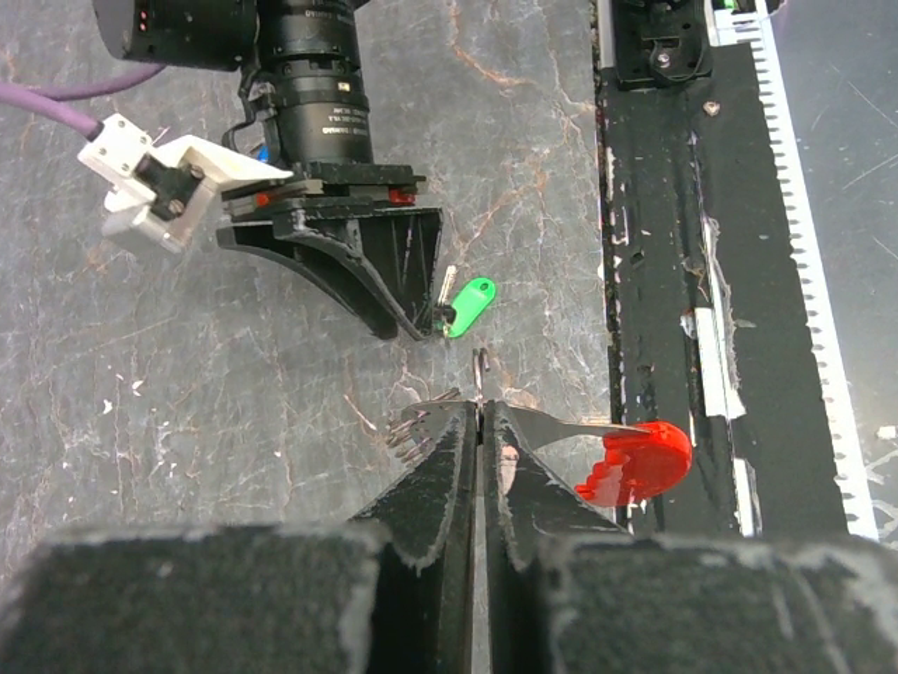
### how much further does the gripper need to advance to be level with the green plastic tag at (x=476, y=295)
No need to be exact. Tell me briefly.
About 8 inches along the axis.

